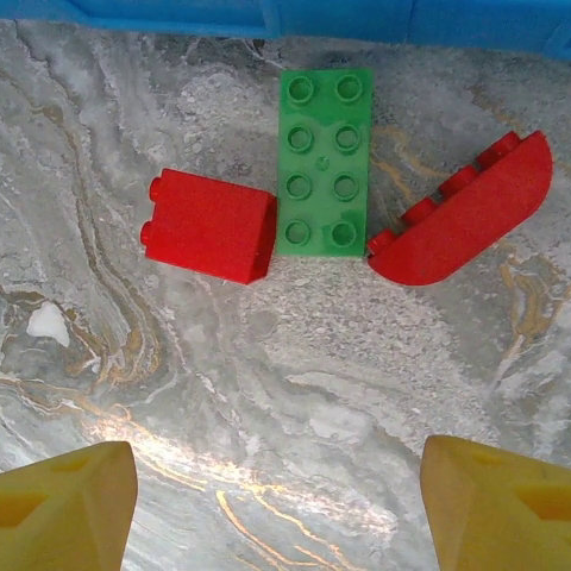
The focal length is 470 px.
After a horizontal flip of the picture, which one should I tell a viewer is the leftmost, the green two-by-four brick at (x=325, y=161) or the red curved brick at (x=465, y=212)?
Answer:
the red curved brick
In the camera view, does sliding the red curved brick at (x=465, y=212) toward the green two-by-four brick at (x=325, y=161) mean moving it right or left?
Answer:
left
